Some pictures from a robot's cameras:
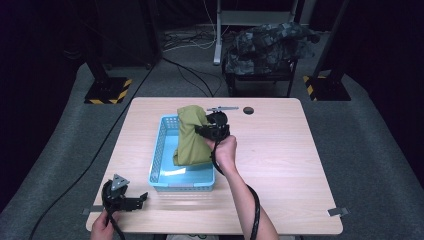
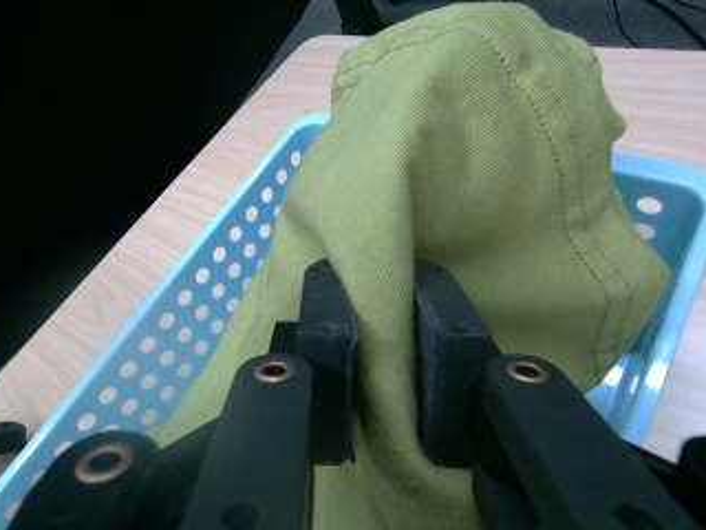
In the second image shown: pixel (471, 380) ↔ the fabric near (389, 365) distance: 0.6 in
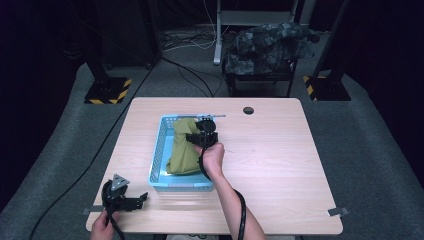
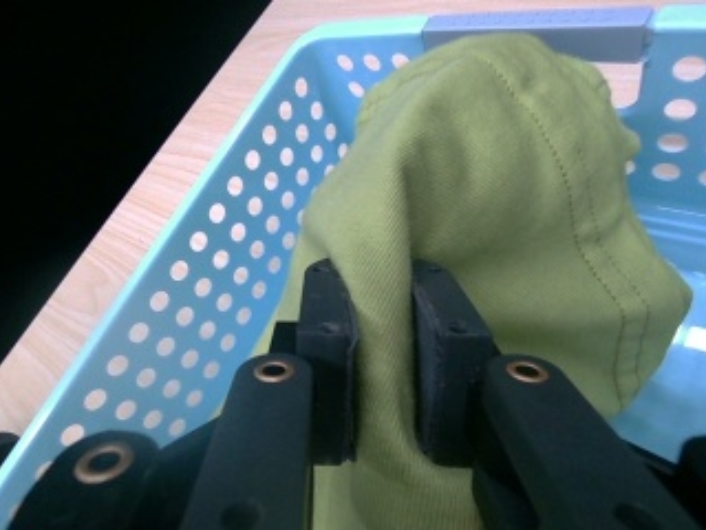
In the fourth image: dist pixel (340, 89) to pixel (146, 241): 7.3 in
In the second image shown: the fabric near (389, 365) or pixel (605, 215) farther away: pixel (605, 215)
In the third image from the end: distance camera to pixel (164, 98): 38.7 in
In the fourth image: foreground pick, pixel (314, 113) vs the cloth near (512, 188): the cloth near (512, 188)
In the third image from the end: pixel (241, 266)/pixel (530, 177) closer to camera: pixel (530, 177)
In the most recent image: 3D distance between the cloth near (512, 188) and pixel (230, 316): 6.4 in
